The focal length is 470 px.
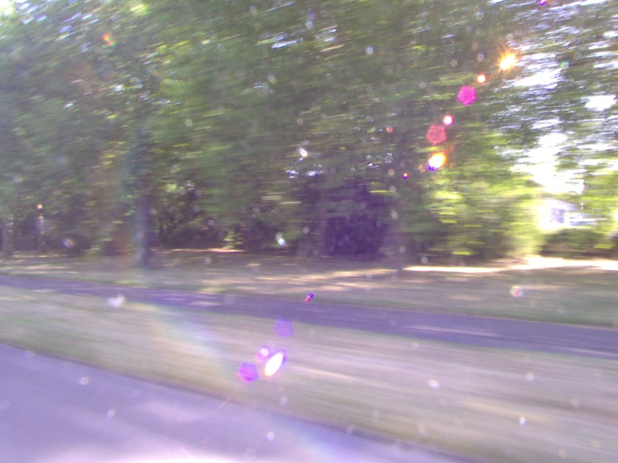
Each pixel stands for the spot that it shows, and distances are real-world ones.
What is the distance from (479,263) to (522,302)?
12987mm

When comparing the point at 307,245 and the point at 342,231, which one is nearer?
the point at 342,231

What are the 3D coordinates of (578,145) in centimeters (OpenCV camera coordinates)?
(980, -301, 1634)

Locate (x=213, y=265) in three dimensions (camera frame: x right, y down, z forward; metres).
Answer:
(-4.92, 1.72, 25.21)

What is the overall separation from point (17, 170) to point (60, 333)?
15.9 meters

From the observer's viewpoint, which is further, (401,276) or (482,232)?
(482,232)

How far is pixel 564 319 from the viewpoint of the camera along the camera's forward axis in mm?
8067

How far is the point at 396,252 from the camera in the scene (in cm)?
1556

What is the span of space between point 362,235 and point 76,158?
569 inches

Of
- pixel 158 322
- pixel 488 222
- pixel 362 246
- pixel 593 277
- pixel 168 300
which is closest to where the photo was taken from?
pixel 158 322

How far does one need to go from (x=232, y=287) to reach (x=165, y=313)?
4718mm

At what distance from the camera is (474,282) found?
1401 cm

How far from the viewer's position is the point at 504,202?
882 inches

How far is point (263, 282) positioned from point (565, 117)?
9656 millimetres

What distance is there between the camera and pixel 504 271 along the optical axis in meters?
18.7

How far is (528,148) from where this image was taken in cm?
1177

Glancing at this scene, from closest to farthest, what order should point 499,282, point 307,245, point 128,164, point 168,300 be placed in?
point 168,300
point 499,282
point 128,164
point 307,245

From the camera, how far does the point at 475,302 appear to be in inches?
407

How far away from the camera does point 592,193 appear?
68.6 ft

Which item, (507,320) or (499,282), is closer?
(507,320)

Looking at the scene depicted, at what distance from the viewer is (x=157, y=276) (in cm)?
1880

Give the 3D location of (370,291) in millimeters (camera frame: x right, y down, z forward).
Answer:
(1618, 1522, 12279)

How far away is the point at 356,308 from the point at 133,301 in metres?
4.94
